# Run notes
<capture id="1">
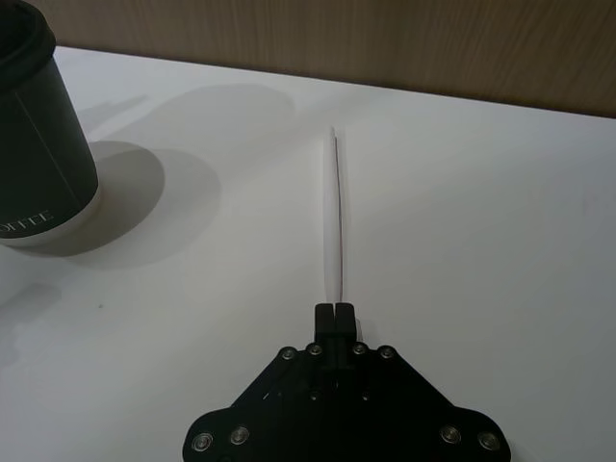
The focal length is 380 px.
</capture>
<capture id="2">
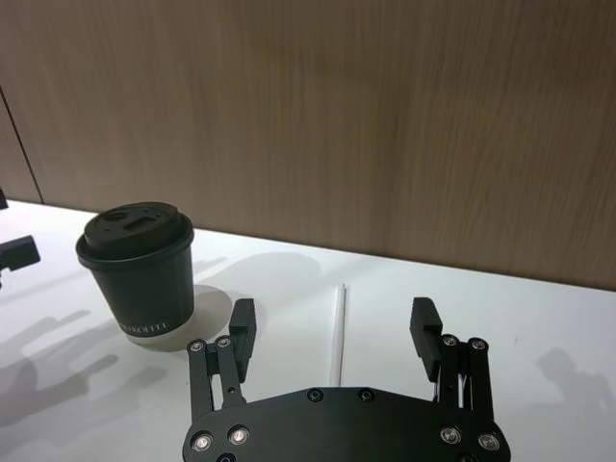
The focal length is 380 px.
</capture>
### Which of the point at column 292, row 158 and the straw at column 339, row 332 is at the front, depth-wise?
the straw at column 339, row 332

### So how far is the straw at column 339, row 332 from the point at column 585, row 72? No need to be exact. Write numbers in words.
three hundred one millimetres

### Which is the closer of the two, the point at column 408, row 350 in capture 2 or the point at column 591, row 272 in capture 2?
the point at column 408, row 350 in capture 2

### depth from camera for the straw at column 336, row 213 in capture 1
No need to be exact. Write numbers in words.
two hundred twenty-three millimetres

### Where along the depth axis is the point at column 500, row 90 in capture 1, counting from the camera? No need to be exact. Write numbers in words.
two hundred ninety-five millimetres

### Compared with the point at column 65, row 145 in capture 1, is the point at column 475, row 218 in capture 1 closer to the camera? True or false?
false

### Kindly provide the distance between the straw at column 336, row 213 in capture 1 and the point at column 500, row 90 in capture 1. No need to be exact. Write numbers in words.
one hundred eighty-two millimetres

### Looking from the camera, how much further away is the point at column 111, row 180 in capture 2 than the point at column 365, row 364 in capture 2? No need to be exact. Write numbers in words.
two hundred twenty-four millimetres

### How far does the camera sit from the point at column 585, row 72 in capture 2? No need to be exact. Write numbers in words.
three hundred nine millimetres

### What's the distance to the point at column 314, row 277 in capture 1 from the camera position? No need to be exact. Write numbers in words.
one hundred ninety-seven millimetres

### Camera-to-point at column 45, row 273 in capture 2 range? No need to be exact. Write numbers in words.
four hundred twenty-seven millimetres

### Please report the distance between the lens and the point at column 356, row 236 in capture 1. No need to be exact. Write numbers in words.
two hundred fifteen millimetres

